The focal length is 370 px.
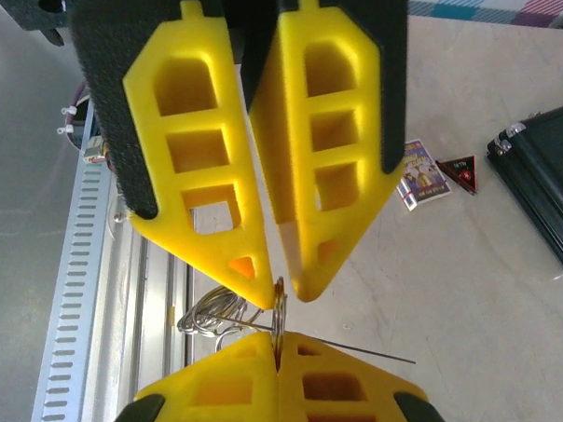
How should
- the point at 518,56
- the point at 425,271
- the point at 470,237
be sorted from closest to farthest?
the point at 425,271 → the point at 470,237 → the point at 518,56

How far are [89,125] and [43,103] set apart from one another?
0.209ft

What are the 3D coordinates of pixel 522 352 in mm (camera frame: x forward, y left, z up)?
(417, -274, -161)

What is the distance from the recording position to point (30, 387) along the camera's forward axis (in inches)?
12.69

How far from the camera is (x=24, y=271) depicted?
1.186 feet

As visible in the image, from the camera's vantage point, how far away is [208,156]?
73 millimetres

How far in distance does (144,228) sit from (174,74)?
2.9 centimetres

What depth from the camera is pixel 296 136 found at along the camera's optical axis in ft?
0.24

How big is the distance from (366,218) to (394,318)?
36.5 centimetres

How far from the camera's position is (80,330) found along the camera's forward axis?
34.9 cm

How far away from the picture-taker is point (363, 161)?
7.7 centimetres

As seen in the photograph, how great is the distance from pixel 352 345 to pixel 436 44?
517 millimetres

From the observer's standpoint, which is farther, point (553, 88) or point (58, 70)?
point (553, 88)

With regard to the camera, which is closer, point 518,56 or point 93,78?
point 93,78

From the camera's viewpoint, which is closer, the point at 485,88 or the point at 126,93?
the point at 126,93

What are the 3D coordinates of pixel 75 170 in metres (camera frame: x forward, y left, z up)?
(0.417, 0.240, 0.048)

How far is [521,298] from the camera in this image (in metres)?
0.45

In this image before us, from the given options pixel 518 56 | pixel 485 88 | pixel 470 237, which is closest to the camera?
pixel 470 237

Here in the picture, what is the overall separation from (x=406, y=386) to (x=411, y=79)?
589mm

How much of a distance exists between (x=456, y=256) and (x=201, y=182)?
453mm

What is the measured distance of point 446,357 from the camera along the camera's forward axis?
0.40 meters

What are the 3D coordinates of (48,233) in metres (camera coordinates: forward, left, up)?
(0.382, 0.249, -0.024)

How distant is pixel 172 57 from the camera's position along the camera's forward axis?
0.206 ft
